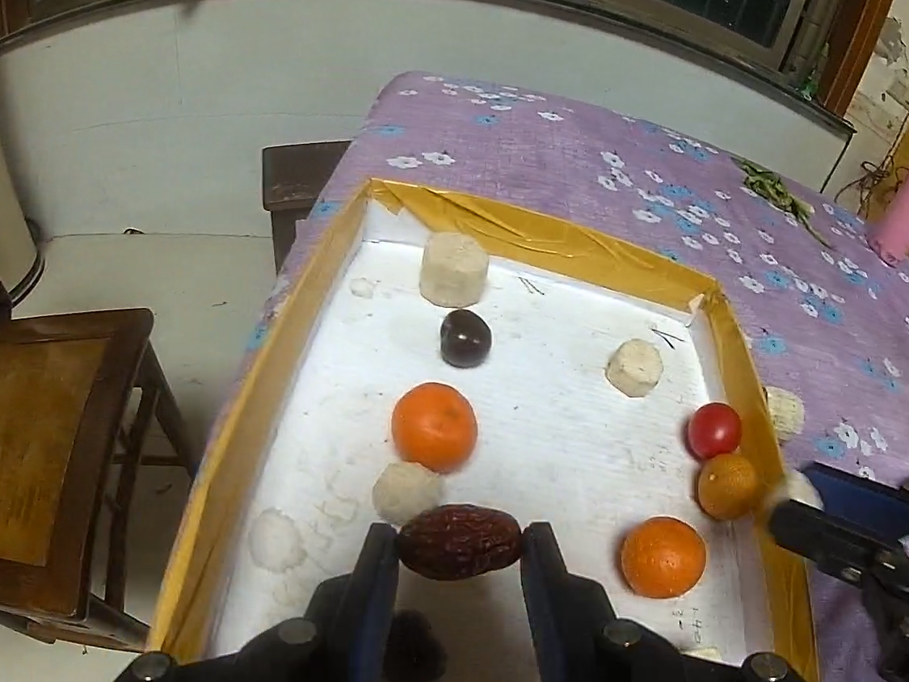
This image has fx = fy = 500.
(1) how wide would u say the dark round fruit at (465, 338) is
In centimetres, please.
Solution: 2.4cm
(2) When you look at this picture and think about how far things are from the camera, which would you say is nearer, the dark round fruit at (465, 338) or the wrinkled dark red date at (461, 541)?
Solution: The wrinkled dark red date
(3) Distance of the red cherry tomato at (713, 431) from the lens (centimetres)?
Solution: 22.1cm
